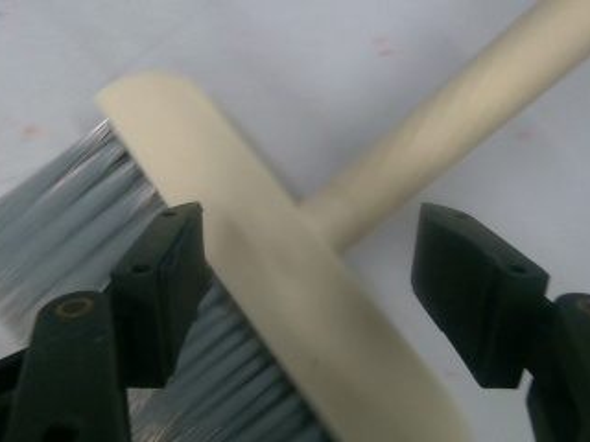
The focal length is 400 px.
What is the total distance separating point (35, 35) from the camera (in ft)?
0.486

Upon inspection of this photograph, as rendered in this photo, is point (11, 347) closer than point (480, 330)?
No

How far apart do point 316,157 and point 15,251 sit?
4.53 inches

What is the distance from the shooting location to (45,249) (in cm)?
13.5

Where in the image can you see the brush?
(275,277)

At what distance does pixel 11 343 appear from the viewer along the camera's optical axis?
0.130m

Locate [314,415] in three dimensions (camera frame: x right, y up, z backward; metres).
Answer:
(0.006, -0.063, -0.130)

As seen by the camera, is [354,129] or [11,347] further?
[354,129]

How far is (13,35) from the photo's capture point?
0.147m

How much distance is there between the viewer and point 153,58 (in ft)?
0.511

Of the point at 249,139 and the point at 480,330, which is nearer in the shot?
the point at 480,330

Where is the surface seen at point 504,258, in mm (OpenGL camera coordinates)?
(39, -7, -76)

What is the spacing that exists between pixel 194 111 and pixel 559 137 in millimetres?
162

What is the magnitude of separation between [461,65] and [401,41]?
30 millimetres

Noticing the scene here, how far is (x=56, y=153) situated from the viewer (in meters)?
0.143

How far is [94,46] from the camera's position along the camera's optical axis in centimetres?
15.2

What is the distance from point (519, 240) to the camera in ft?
0.569

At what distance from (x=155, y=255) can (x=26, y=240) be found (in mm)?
91
